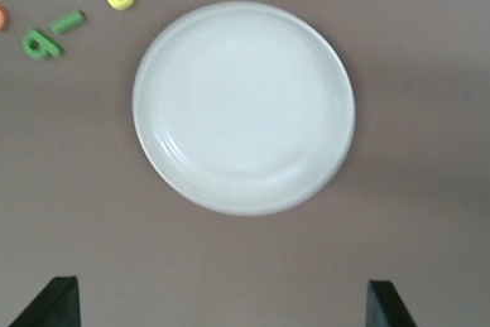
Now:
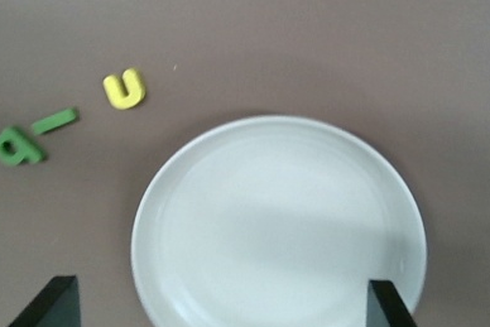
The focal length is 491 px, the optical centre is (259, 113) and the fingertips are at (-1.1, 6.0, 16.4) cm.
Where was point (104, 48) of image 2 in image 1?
out of view
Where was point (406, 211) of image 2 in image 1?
[339, 78]
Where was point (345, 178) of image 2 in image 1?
[292, 54]
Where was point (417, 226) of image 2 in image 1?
[347, 91]
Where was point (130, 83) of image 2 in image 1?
out of view
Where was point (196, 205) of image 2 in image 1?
[179, 80]
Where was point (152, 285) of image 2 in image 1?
[150, 142]
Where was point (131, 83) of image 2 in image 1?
out of view
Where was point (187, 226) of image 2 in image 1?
[173, 97]
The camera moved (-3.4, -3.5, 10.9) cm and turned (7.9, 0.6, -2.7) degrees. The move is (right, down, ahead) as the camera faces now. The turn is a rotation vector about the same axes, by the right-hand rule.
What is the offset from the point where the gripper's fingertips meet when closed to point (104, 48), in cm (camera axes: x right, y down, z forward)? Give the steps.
In image 1: out of view, so can't triangulate
Depth ≈ 33.4 cm
Right of the camera = (x − centre x) × depth / focal length = (104 − 259) × 33.4 / 491 = -10.5 cm
Down from the camera = (y − centre y) × depth / focal length = (48 − 113) × 33.4 / 491 = -4.4 cm
From the fingertips = (right, down, depth) − fingertips = (-10.5, -4.4, 33.4) − (-1.1, 6.0, 16.4) = (-9.4, -10.4, 17.0) cm
Between the fingers? no
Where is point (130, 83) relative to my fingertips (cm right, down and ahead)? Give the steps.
In image 1: out of view, so can't triangulate
Depth ≈ 33.1 cm
Right of the camera = (x − centre x) × depth / focal length = (130 − 259) × 33.1 / 491 = -8.7 cm
Down from the camera = (y − centre y) × depth / focal length = (83 − 113) × 33.1 / 491 = -2.0 cm
From the fingertips = (right, down, depth) − fingertips = (-8.7, -2.0, 33.1) − (-1.1, 6.0, 16.4) = (-7.6, -8.0, 16.7) cm
Between the fingers? no
